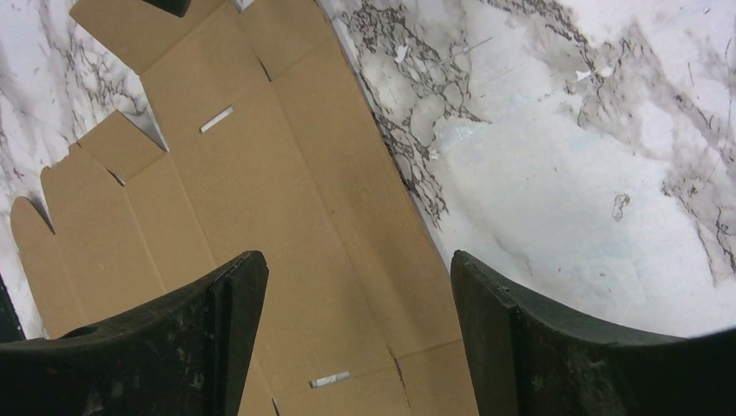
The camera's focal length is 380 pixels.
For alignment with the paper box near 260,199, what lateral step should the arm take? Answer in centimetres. Left 6.2 centimetres
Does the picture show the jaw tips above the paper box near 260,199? No
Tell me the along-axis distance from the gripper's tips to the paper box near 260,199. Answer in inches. 2.9 inches
